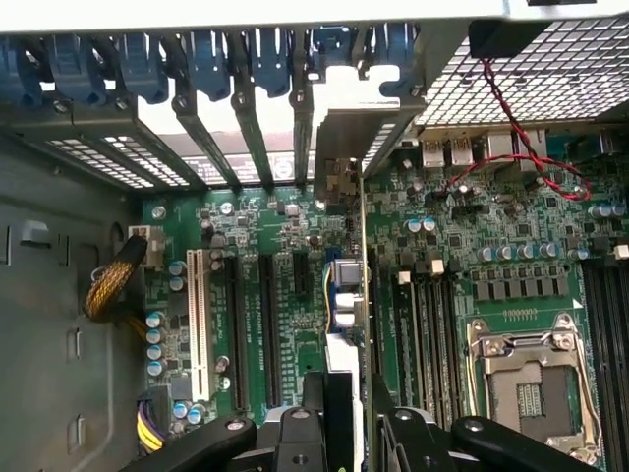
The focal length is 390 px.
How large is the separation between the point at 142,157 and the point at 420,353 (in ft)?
0.620

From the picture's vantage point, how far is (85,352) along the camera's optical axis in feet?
0.591

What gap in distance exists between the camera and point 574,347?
0.777 ft

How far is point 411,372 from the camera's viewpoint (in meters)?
0.236

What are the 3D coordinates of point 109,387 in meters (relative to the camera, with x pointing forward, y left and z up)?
(0.199, 0.106, -0.077)

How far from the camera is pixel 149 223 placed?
0.238m

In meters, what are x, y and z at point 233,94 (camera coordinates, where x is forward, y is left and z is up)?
(0.133, 0.028, 0.050)

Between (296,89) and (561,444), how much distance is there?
25.6 cm

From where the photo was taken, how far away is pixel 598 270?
9.62 inches

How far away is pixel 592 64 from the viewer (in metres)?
0.155

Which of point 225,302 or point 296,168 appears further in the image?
point 225,302

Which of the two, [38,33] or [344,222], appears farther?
[344,222]

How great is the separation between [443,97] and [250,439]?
16.1 centimetres

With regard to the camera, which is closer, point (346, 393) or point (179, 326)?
point (346, 393)

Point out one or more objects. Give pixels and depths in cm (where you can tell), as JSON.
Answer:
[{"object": "gpu", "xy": [362, 255]}, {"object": "motherboard", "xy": [285, 227], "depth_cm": 24.1}]

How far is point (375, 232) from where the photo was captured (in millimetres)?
244

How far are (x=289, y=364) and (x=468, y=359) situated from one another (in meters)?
0.110

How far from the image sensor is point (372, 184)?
24.7cm
